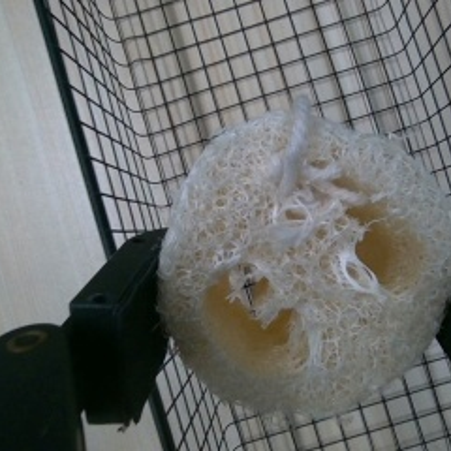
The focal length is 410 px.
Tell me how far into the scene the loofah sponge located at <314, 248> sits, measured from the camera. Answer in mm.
about 66 mm
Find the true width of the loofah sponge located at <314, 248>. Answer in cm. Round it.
about 5 cm
